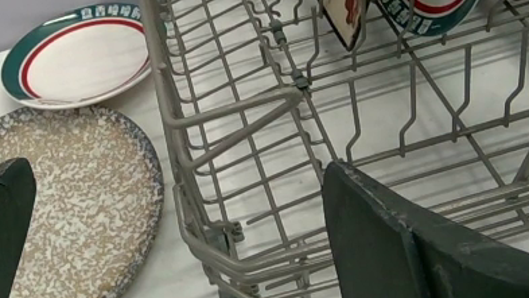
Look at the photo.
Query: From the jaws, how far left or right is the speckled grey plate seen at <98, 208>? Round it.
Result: 0.09 m left
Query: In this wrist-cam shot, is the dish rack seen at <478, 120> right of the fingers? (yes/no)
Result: Yes
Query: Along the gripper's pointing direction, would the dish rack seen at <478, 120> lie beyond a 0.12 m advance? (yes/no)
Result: Yes
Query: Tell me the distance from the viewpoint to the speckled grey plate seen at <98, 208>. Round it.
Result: 0.50 m
